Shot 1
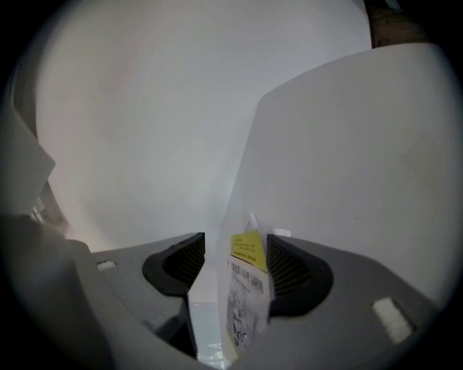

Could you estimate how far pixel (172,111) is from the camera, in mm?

~283 millimetres.

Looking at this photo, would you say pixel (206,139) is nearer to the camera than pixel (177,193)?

Yes.

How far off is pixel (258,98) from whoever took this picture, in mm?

~290 millimetres.

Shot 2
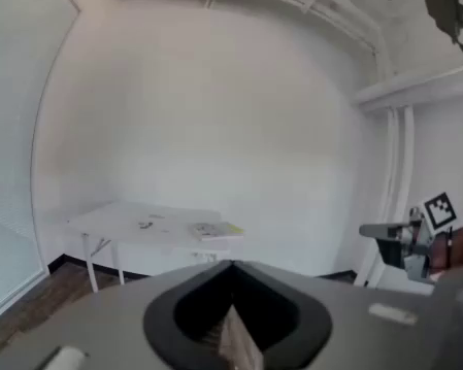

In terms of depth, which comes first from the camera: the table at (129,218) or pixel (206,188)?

The table at (129,218).

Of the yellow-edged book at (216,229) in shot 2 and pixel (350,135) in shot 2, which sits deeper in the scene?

Pixel (350,135) in shot 2.

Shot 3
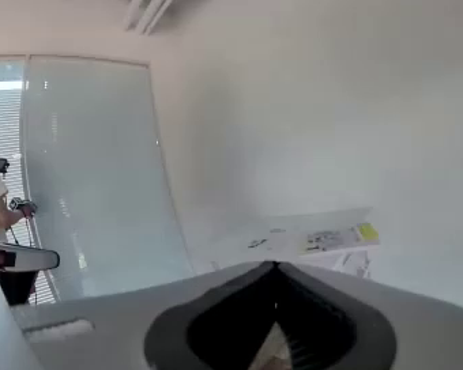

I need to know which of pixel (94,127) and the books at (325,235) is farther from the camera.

Pixel (94,127).

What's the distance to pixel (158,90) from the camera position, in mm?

~1782 millimetres.

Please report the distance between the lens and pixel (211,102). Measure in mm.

~1542 millimetres.

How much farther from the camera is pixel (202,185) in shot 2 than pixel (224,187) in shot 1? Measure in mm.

638 millimetres.

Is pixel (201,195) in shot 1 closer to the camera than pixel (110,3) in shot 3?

Yes.

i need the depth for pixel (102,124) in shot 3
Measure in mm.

~1525 millimetres.

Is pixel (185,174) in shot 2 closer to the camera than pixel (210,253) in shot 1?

No.

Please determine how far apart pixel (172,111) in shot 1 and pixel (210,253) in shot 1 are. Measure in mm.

~809 millimetres.

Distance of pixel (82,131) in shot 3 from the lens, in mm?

~1438 millimetres.

